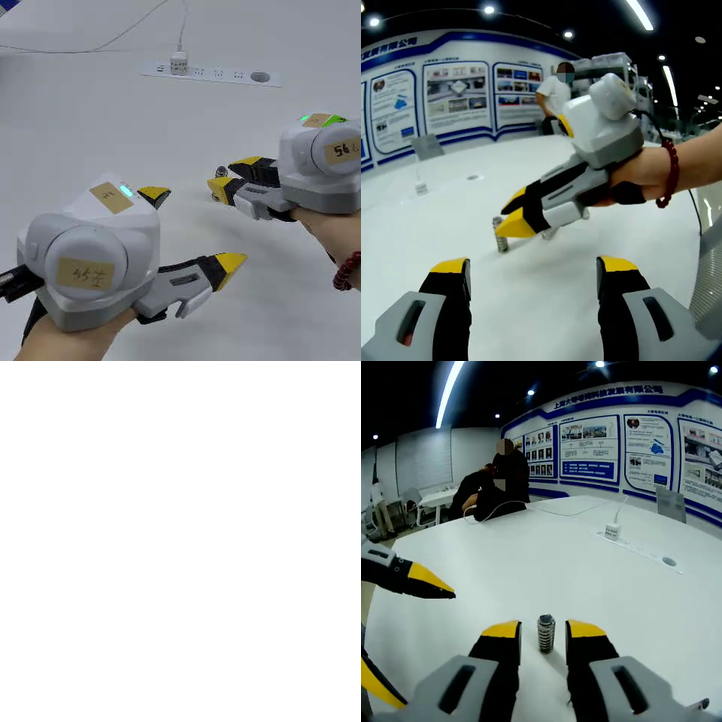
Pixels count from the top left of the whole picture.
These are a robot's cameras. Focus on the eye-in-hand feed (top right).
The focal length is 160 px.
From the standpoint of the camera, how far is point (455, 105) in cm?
172.2

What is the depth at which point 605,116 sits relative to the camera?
0.391 feet

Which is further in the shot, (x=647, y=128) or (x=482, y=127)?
(x=647, y=128)

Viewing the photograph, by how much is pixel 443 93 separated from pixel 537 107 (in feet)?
5.23

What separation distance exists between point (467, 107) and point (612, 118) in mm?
2236

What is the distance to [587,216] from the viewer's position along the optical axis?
0.28 m

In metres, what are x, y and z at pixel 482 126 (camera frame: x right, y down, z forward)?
(-0.831, -0.784, 2.102)

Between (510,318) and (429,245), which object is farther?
(429,245)

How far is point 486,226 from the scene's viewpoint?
0.27 m

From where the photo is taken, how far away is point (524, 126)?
2567 millimetres

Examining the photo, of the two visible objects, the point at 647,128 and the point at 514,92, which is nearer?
the point at 514,92

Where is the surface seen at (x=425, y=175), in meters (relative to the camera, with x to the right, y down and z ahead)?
(-0.487, -0.027, 0.542)

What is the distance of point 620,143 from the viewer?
12.1cm

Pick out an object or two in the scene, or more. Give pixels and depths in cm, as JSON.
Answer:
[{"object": "spring", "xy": [501, 240], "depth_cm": 20.0}]

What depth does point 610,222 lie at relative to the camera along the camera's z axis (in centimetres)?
26.7

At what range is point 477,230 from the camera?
0.824 feet

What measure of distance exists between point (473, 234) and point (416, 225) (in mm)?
145

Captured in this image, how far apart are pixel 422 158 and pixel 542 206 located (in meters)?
1.34
